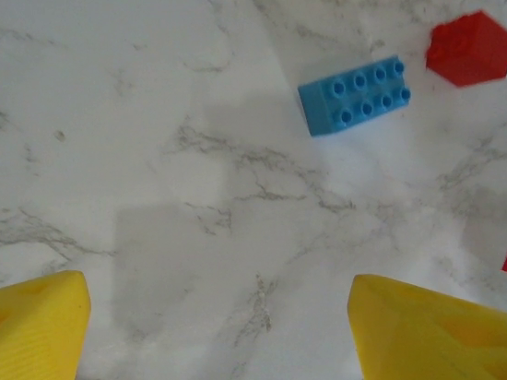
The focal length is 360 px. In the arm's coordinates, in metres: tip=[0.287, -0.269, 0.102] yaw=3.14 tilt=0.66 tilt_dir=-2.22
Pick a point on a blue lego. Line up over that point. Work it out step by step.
Blue lego: pixel (355, 96)
Spot straight below the gripper: (141, 238)
Offset right in the picture ≈ 0.115 m
Offset up in the picture ≈ 0.076 m
Picture right, in the arm's axes = (cos(yaw), sin(yaw)) = (cos(3.14), sin(3.14)) = (-1.000, 0.002)
Picture up, in the arm's axes = (-sin(yaw), cos(yaw)) = (-0.002, -1.000)
Move = offset right × picture right + offset up × picture up = 0.115 × (-1.000, 0.002) + 0.076 × (-0.002, -1.000) = (-0.115, -0.076) m
Goal = tip + move = (0.287, -0.269) + (-0.115, -0.076) = (0.172, -0.345) m
Length of the move = √((-0.115)² + (-0.076)²) = 0.138 m
Lined up before the move (within 0.02 m)? 0.138 ≥ 0.02, so no
